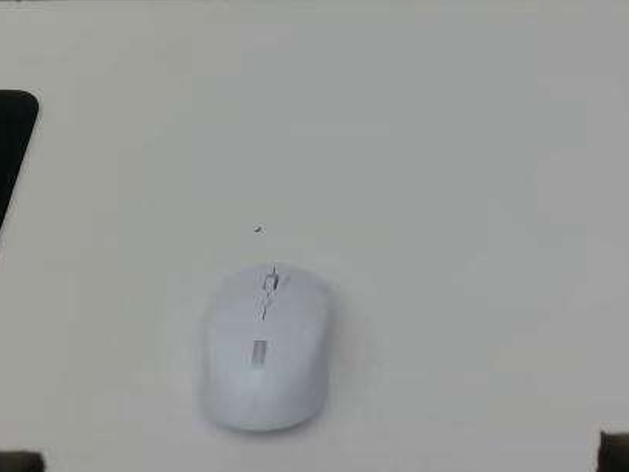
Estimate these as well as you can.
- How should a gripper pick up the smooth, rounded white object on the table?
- Grasp it gently by its two long sides and lift it straight up without pressing on the top.
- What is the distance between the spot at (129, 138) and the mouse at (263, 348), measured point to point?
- 19.7 centimetres
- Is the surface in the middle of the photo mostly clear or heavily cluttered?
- It is mostly clear.
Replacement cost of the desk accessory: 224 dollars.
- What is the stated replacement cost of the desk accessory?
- The stated replacement cost is 224 dollars.
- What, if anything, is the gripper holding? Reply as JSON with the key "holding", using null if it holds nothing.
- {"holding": null}
